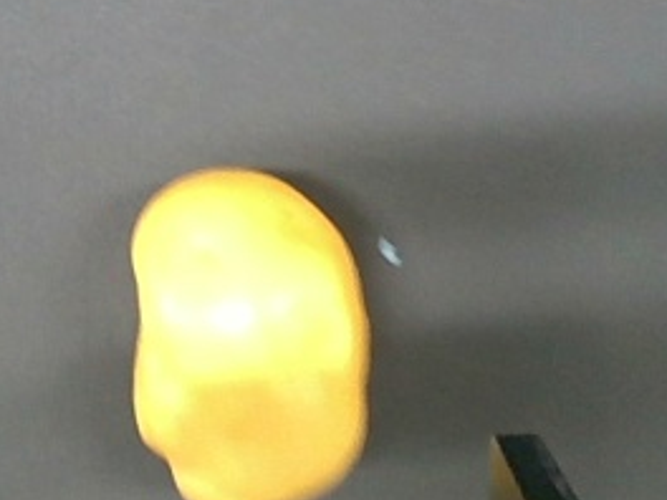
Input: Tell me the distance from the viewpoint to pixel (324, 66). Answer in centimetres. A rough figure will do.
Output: 28
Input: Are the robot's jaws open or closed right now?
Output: I can't tell, because not enough of the jaws is in view.
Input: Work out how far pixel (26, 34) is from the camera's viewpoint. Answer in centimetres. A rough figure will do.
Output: 27
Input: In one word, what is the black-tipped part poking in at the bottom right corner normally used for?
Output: Gripping
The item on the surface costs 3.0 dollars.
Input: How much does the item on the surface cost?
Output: 3.0 dollars
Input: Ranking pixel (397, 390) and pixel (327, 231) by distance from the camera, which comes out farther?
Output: pixel (397, 390)
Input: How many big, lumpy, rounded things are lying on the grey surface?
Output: Just one
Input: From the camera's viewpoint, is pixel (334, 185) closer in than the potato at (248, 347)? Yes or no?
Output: no
